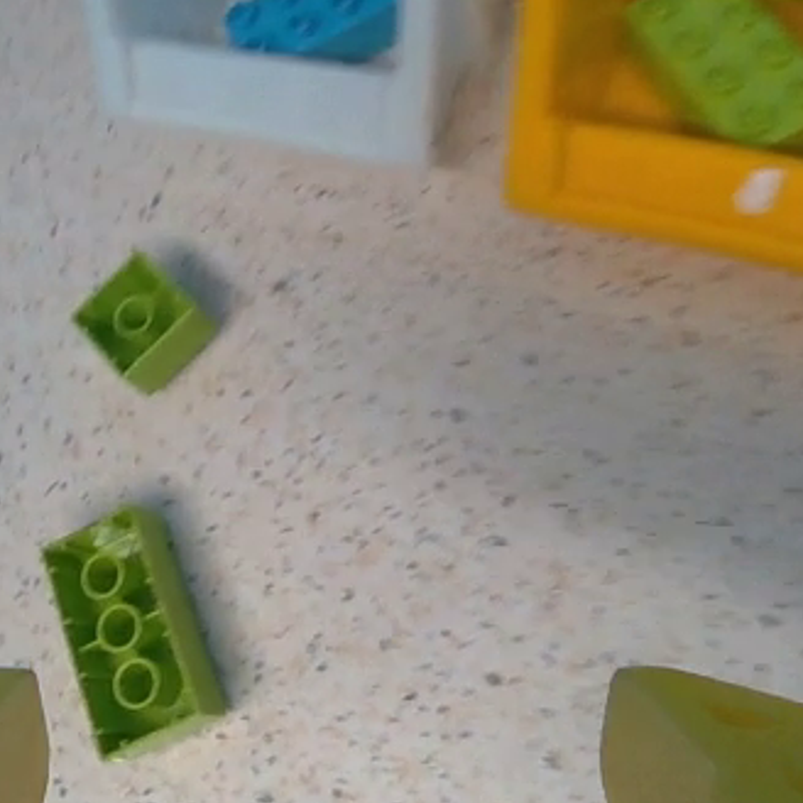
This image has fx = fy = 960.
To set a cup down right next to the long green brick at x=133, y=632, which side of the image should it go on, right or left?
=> Left.
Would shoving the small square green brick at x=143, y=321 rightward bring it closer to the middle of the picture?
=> Yes.
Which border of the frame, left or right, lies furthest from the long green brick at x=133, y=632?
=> Right.
